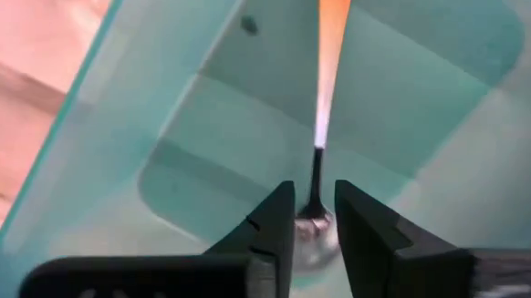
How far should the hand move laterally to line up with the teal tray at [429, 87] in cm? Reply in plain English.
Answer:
The left-right offset of the teal tray at [429, 87] with respect to the end effector is 5.1 cm right.
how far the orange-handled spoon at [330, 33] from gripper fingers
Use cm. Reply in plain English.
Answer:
The distance separating the orange-handled spoon at [330, 33] from the fingertips is 6.5 cm.
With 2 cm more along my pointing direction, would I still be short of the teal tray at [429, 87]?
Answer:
yes
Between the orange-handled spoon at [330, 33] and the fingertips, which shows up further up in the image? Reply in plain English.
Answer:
The orange-handled spoon at [330, 33] is further up in the image.
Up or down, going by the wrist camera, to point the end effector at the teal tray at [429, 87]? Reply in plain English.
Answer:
Judging by the wrist camera, the tool tip reaches alignment with the teal tray at [429, 87] by moving up.
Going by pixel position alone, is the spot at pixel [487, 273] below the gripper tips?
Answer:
Yes.
